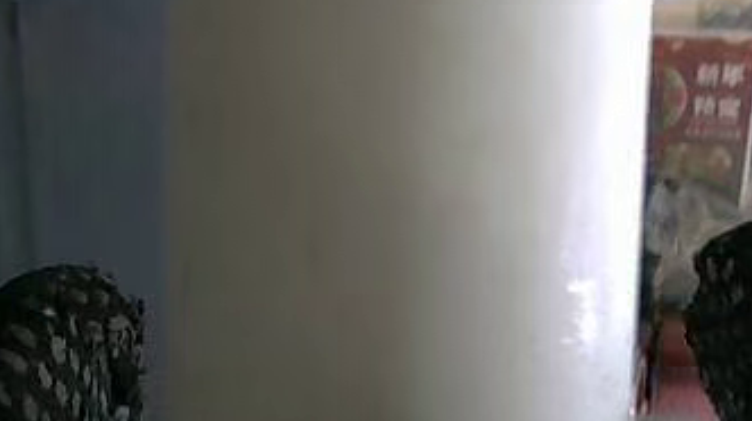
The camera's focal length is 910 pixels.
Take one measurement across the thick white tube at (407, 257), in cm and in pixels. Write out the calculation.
Actual size ~ 3.5 cm
Edges: (173, 252), (635, 263)
Size in the image = sqrt((635 - 173)**2 + (263 - 252)**2) = 462 px
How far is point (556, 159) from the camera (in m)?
0.07
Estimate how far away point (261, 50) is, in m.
0.07
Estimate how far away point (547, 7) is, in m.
0.06
